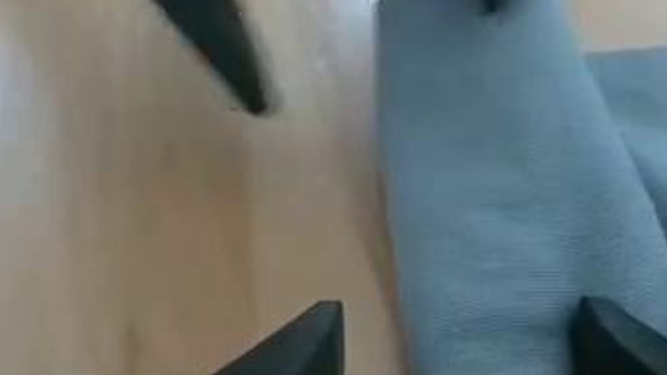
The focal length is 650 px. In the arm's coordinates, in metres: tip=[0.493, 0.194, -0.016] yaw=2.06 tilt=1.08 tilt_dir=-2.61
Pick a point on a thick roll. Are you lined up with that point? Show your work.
Thick roll: at (492, 252)
Where the gripper would land, going straight down: (466, 324)
Gap right in the image ≈ 0.005 m
Gap up in the image ≈ 0.010 m
Image right, in the arm's axes = (cos(yaw), sin(yaw)) = (cos(2.06), sin(2.06)) = (-0.470, 0.883)
Image up, in the arm's axes = (-sin(yaw), cos(yaw)) = (-0.883, -0.470)
Move = gap right * image right + gap up * image up = 0.005 * (-0.470, 0.883) + 0.010 * (-0.883, -0.470) = (-0.011, 0.000) m
Goal = tip + move = (0.493, 0.194) + (-0.011, 0.000) = (0.482, 0.194) m
Distance to move = sqrt((-0.011)^2 + 0.000^2) = 0.011 m
Lined up (within 0.02 m)? 0.011 < 0.02, so yes
